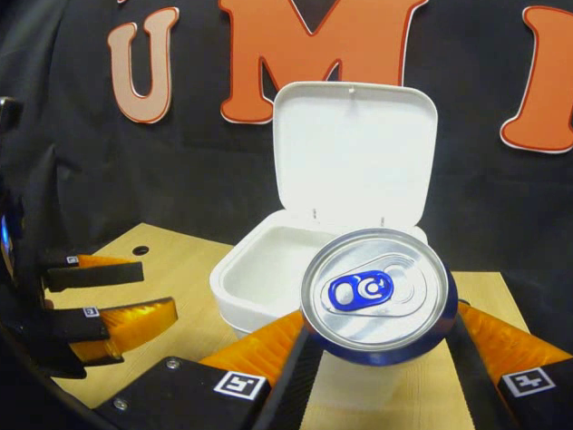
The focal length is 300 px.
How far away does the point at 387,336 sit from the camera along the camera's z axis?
9.9 cm

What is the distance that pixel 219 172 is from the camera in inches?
23.63

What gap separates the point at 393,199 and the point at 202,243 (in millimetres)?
588

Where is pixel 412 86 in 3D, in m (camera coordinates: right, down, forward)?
(0.176, -0.215, 0.359)

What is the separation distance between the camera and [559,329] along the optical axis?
42.9 centimetres

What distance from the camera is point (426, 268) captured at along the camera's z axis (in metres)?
0.103

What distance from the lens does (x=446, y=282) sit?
0.323 feet

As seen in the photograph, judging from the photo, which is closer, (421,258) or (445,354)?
(421,258)

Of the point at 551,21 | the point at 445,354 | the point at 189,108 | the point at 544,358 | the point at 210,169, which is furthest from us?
the point at 210,169

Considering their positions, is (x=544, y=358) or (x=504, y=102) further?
(x=504, y=102)

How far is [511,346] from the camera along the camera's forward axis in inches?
3.09

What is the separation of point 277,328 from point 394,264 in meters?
0.066

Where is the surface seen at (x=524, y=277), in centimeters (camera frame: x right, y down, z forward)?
(54.3, 19.4, 51.0)

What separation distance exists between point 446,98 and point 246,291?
1.314ft

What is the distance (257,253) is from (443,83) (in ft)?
1.207

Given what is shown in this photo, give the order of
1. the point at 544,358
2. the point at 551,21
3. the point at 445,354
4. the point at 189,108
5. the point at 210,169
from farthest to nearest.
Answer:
the point at 210,169, the point at 189,108, the point at 445,354, the point at 551,21, the point at 544,358

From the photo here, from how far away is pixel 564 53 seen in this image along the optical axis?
0.714 feet

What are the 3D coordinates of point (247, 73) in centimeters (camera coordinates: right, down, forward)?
(-8.0, -25.6, 42.9)

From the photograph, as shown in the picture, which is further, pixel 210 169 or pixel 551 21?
pixel 210 169

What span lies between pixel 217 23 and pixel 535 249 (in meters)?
0.825

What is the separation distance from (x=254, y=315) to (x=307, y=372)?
0.378ft

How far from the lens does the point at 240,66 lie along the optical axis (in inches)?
16.80

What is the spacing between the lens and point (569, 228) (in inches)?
15.29
